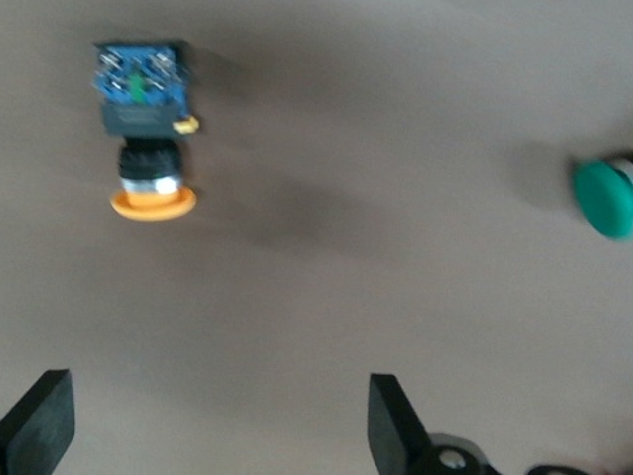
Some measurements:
[request] on the wrist cam picture how far up or down is the green-capped button near (607,195) from where the fingers aim
(A) 2 in down
(B) 2 in up
[reply] B
[request] Tell me the sideways offset of the green-capped button near (607,195) relative to the end effector.
(A) 7 in to the left
(B) 7 in to the right
[reply] B
